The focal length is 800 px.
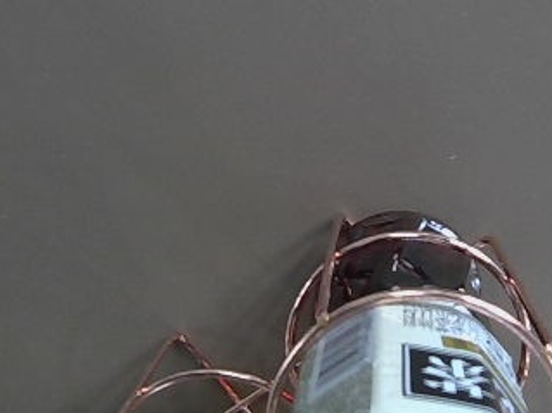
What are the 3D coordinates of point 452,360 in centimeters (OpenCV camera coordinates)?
(4.0, 3.5, 17.8)

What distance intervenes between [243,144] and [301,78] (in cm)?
3.5

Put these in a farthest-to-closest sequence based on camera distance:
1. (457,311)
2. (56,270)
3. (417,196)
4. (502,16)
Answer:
1. (56,270)
2. (417,196)
3. (502,16)
4. (457,311)

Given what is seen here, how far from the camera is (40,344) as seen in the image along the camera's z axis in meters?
0.35

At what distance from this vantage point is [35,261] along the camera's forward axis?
1.126 feet

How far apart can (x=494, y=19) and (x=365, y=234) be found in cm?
9.5

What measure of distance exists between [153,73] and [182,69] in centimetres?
1.2

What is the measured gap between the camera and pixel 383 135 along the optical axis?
31.5 centimetres

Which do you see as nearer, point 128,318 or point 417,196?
point 417,196

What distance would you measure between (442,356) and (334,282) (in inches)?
4.21

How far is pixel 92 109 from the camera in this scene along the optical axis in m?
0.32

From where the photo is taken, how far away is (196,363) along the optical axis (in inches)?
13.77

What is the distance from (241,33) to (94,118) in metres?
0.07

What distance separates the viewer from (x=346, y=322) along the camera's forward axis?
0.20m

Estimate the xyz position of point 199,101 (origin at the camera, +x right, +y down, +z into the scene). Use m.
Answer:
(-0.029, -0.041, 0.318)

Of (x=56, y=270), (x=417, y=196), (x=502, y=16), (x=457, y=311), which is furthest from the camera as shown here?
(x=56, y=270)

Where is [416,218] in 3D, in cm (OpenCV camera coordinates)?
(5.6, 0.5, 31.5)

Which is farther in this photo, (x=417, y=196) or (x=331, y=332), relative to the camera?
(x=417, y=196)

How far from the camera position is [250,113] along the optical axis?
31.8 cm

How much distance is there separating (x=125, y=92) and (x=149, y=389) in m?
0.13

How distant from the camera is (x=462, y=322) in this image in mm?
196

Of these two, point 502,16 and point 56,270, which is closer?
point 502,16

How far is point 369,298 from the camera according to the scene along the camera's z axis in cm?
20.8
